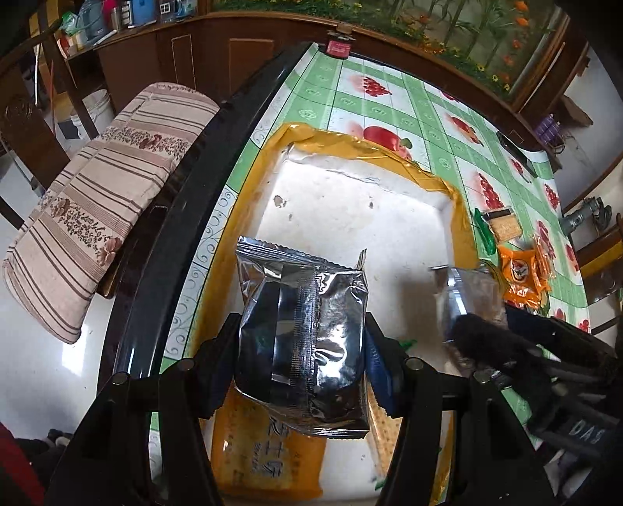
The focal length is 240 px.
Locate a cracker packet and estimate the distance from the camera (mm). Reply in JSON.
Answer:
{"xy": [384, 432], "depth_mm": 118}

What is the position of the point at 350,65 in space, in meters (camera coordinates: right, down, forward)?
(0.105, -0.391, 0.372)

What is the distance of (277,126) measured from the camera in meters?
0.232

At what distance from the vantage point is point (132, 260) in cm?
16.3

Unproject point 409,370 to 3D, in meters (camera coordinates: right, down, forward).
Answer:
(0.038, 0.040, 0.070)

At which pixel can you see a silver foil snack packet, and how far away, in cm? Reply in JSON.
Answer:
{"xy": [304, 343], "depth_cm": 9.4}

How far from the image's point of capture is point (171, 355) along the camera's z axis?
13.0 centimetres

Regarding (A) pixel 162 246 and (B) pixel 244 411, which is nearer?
(B) pixel 244 411

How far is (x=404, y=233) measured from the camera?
0.672ft

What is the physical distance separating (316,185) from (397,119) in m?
0.212

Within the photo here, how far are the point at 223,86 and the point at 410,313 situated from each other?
55.10 inches

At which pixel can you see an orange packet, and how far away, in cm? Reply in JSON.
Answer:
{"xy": [269, 455], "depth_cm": 10.3}

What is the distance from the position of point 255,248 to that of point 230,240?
0.089 ft

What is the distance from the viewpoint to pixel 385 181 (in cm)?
21.4

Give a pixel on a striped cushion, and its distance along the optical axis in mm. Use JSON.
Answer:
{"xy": [97, 195], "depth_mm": 363}

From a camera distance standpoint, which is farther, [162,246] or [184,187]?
[184,187]

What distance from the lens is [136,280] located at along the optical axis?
0.489 feet

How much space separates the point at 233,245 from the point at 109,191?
45.1cm

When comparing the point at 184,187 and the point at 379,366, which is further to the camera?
the point at 184,187

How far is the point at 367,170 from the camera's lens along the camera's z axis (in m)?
0.209

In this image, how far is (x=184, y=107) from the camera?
20.13 inches
